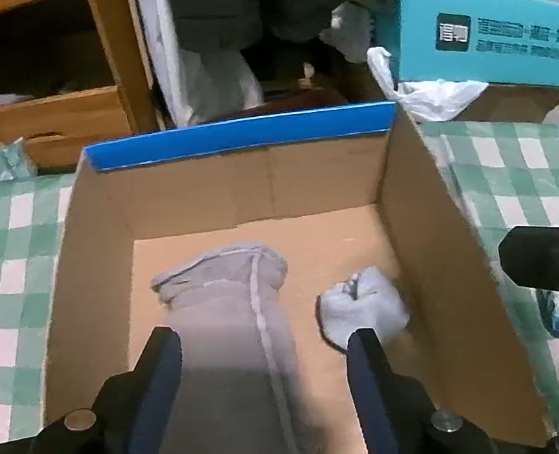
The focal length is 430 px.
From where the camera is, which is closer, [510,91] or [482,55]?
[482,55]

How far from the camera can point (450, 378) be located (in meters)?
0.255

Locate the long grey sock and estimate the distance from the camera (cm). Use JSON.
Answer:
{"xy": [243, 385], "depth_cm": 24.2}

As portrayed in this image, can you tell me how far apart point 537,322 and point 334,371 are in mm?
165

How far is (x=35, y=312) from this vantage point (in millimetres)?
326

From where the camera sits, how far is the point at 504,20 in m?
0.487

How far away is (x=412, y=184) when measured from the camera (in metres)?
0.289

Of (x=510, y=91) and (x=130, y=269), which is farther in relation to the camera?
(x=510, y=91)

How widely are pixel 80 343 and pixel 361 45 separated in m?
0.570

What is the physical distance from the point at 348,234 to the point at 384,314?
110 mm

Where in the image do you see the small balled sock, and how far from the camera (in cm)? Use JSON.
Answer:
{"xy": [363, 307], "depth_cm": 25.9}

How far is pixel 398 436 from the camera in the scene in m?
0.075

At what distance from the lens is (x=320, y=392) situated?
281mm

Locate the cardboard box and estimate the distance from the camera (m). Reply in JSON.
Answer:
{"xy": [440, 244], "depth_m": 0.257}

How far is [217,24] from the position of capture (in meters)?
0.515

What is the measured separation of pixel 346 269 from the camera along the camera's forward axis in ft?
1.105

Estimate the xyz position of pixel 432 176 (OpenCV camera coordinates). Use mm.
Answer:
(94, -31, 254)

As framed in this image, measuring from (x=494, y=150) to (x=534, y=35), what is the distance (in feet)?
0.907

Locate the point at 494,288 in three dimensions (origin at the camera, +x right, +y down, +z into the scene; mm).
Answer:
(108, 31, 196)

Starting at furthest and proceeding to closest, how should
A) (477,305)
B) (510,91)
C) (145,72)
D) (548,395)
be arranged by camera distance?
(145,72) → (510,91) → (548,395) → (477,305)
